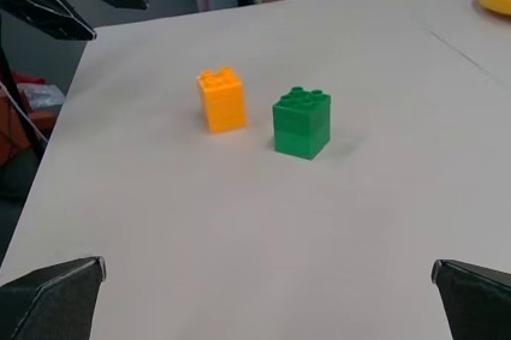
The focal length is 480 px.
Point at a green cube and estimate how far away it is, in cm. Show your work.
Location: (301, 112)
Opposite edges: (301, 88), (301, 157)
Span in the image = 157 - 88 = 69 px
Actual span ≈ 4.9 cm
Distance from the camera = focal length * actual span / span in the image = 480 * 4.9 / 69 = 34.1 cm
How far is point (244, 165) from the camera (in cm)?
34.2
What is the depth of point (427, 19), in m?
0.55
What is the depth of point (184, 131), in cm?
39.1
